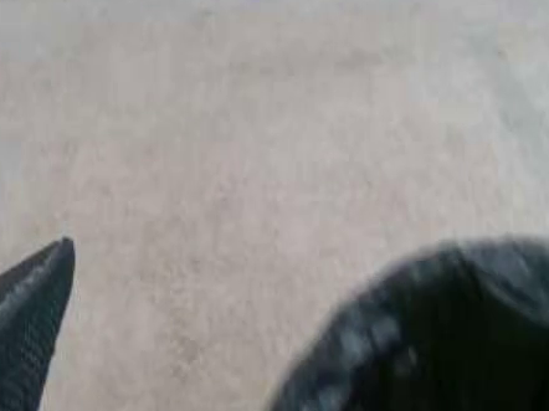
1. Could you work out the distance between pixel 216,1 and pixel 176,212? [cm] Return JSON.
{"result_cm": 47.7}
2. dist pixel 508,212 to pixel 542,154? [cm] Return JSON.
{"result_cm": 11.4}
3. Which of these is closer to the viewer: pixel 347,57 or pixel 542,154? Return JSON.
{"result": "pixel 542,154"}
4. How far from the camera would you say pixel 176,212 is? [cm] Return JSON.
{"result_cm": 72.6}
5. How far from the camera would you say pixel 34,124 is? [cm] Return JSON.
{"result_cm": 86.2}
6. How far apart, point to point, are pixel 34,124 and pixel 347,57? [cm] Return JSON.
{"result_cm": 47.3}
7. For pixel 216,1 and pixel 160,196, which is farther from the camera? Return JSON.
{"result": "pixel 216,1"}
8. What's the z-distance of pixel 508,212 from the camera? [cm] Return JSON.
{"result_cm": 71.8}
